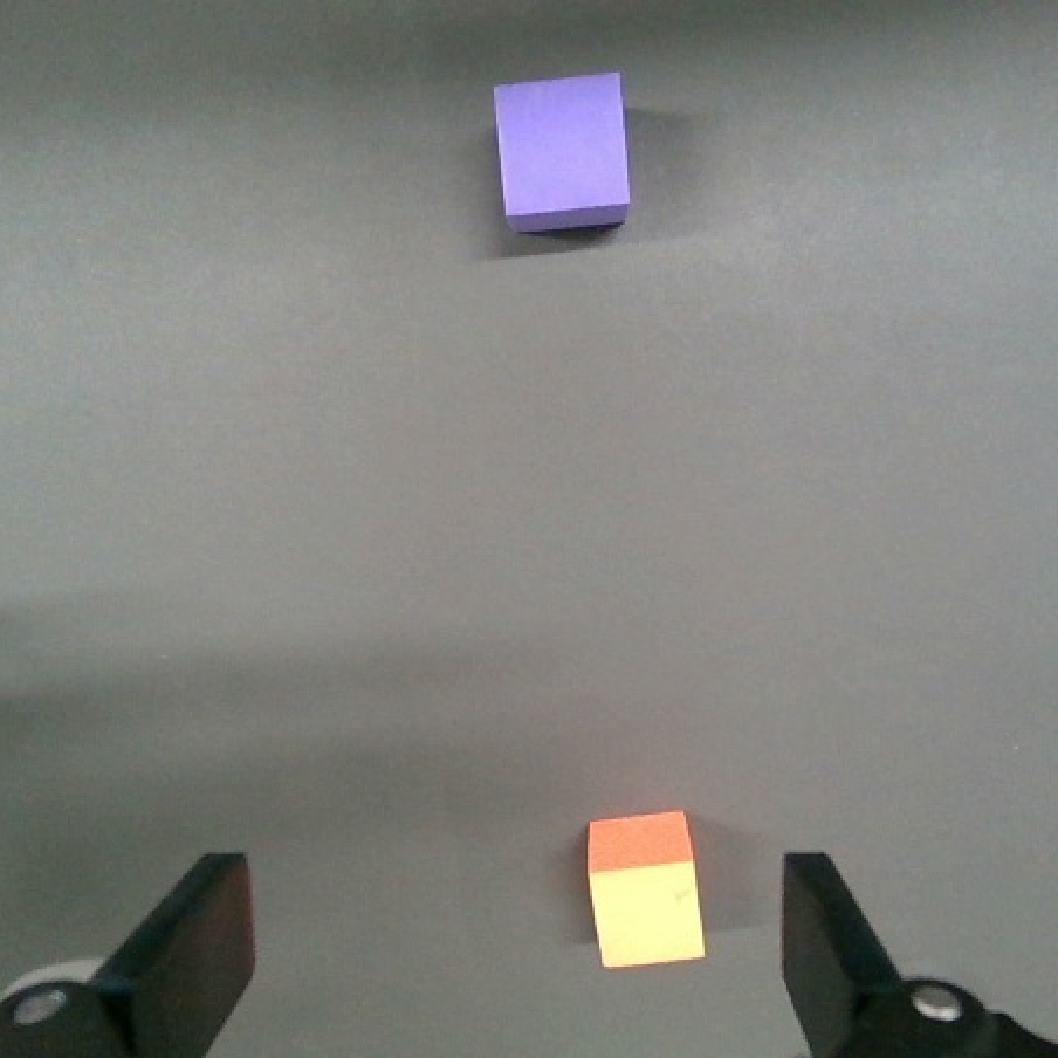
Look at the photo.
<question>Which of the purple block @ <562, 153> and the orange block @ <647, 892> is the camera farther from?</question>
<answer>As for the purple block @ <562, 153> and the orange block @ <647, 892>, the farther away is the orange block.</answer>
<question>Would the orange block @ <647, 892> make it through a 20 centimeters-wide passage?</question>
<answer>Yep.</answer>
<question>What's the as-the-crow-flies distance from the purple block @ <562, 153> to the orange block @ <647, 892>?</question>
<answer>The distance separating the purple block @ <562, 153> and the orange block @ <647, 892> is roughly 39.7 centimeters.</answer>
